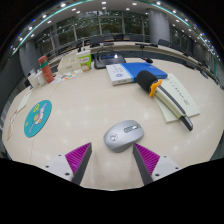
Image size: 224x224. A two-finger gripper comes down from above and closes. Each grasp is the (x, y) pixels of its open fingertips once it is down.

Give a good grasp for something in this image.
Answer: [[115, 123], [134, 150]]

